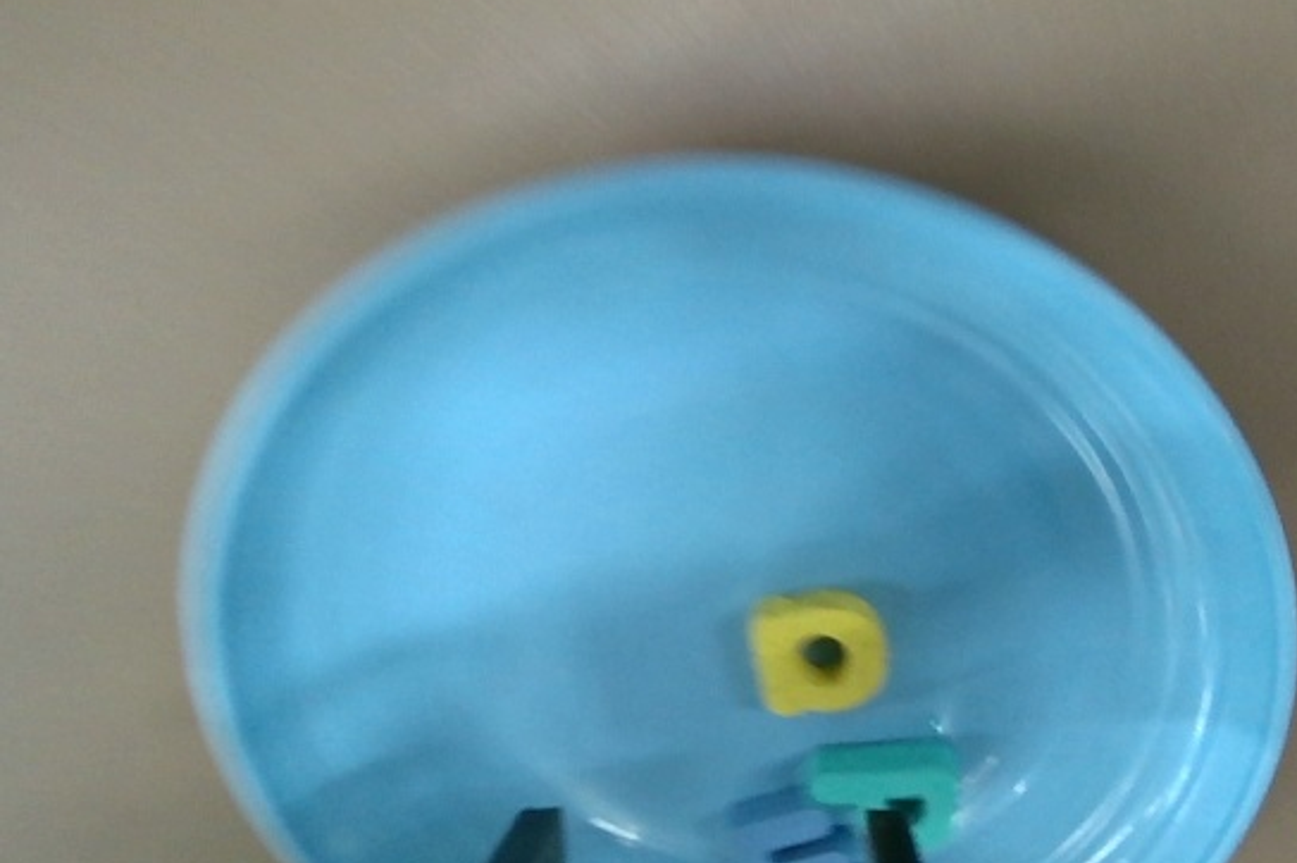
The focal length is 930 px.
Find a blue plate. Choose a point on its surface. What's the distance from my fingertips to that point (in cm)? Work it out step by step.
Where the fingertips would meet: at (712, 855), depth: about 16.4 cm
Blue plate: at (475, 473), depth: about 16.8 cm
Ahead = object depth - fingertip depth = 16.8 - 16.4 = 0.4 cm
Right of the fingertips: about -4.3 cm
Down from the fingertips: about -6.8 cm
Straight-line distance = sqrt(ahead^2 + right^2 + down^2) = sqrt(0.4^2 + (-4.3)^2 + (-6.8)^2) = 8.1 cm
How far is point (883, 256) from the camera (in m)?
0.144
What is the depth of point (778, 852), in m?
0.204
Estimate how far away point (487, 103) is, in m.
0.148
